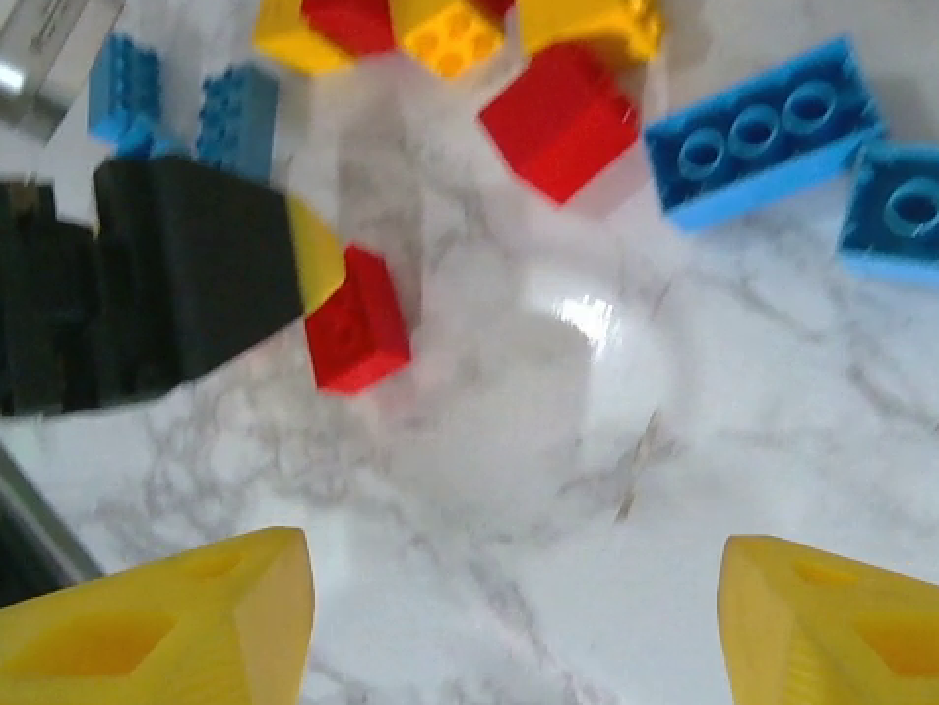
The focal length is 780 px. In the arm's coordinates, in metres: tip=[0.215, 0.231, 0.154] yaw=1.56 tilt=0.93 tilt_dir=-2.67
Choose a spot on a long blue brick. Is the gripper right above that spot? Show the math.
Long blue brick: pixel (239, 113)
Going straight down, the gripper lands at: (798, 567)
Offset right in the image ≈ -0.224 m
Offset up in the image ≈ 0.198 m
Image right, in the arm's axes = (cos(yaw), sin(yaw)) = (cos(1.56), sin(1.56)) = (0.011, 1.000)
Image up, in the arm's axes = (-sin(yaw), cos(yaw)) = (-1.000, 0.011)
Move = offset right × image right + offset up × image up = -0.224 × (0.011, 1.000) + 0.198 × (-1.000, 0.011) = (-0.200, -0.222) m
Goal = tip + move = (0.215, 0.231) + (-0.200, -0.222) = (0.015, 0.009) m
Length of the move = √((-0.200)² + (-0.222)²) = 0.299 m
Lined up (within 0.02 m)? 0.299 ≥ 0.02, so no
